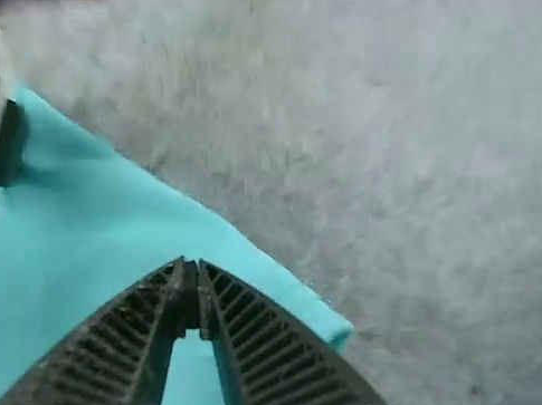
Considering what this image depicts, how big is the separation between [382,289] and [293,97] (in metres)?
0.086

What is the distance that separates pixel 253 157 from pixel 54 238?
0.284 feet

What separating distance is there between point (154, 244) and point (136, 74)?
2.93 inches

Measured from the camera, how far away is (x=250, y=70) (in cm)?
21.6

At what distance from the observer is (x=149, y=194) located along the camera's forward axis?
7.87 inches

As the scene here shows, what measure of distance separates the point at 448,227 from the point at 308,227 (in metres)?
0.055

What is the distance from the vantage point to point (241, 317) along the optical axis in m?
0.110

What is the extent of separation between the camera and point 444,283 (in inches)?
8.03

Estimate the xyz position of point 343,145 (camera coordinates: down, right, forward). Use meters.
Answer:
(-0.023, 0.030, 0.212)

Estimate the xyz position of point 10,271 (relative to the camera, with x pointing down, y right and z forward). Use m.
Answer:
(0.028, -0.103, 0.195)

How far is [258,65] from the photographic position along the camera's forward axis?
216mm

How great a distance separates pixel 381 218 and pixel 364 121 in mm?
41

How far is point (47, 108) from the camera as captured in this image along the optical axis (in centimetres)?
20.0

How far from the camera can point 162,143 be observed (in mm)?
209

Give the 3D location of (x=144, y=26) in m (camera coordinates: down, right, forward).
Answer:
(-0.076, -0.055, 0.217)

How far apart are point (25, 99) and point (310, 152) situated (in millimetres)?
118

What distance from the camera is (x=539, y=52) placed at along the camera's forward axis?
221mm

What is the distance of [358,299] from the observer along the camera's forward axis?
0.202 m
